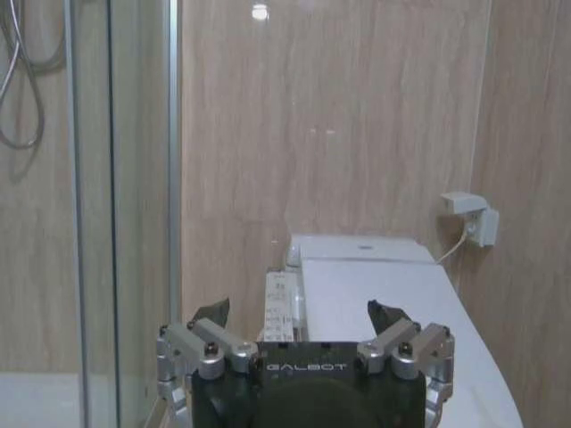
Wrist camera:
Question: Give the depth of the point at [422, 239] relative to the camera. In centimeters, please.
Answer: 110.4 centimeters

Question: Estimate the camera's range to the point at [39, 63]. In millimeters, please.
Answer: 948 millimeters

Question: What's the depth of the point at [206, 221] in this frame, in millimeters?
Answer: 1046 millimeters

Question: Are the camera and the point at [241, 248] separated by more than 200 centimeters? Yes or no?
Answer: no

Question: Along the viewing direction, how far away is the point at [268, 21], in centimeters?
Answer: 97.3 centimeters

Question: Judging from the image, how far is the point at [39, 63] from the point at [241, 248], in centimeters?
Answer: 80.2 centimeters

